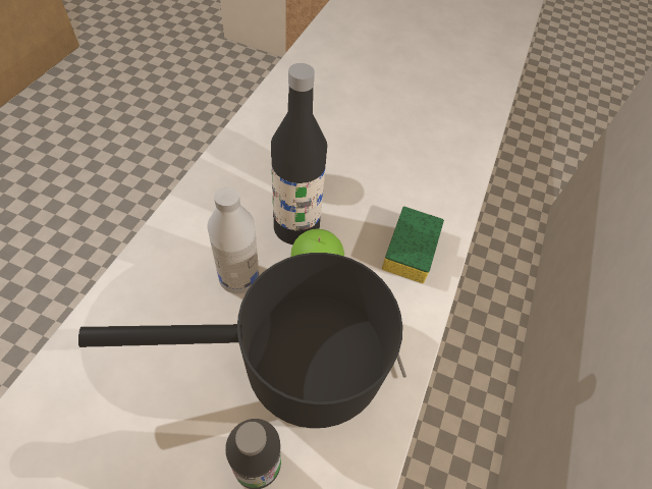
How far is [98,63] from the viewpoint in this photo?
2.210m

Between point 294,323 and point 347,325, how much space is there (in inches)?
3.04

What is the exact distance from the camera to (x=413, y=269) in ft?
2.430

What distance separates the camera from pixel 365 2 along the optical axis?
1.217 meters

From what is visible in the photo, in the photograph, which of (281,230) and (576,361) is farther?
(576,361)

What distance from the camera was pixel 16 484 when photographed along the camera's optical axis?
57.6 cm

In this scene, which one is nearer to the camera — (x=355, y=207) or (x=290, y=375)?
(x=290, y=375)

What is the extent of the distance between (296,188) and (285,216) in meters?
0.070

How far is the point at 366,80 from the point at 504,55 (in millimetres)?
361

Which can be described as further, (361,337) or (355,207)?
(355,207)

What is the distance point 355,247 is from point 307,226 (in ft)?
0.303

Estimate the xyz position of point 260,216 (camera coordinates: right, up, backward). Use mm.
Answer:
(-109, 47, -817)

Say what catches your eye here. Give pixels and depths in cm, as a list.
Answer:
- pot (299, 337): 69.5 cm
- sponge (413, 245): 75.6 cm
- bottle (297, 161): 63.4 cm

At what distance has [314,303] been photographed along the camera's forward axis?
28.66 inches

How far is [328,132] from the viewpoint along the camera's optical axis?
0.942 metres

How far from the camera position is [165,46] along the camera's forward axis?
2317 mm

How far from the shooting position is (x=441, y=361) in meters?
1.520

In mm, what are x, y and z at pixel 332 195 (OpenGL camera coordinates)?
(12, 87, -854)
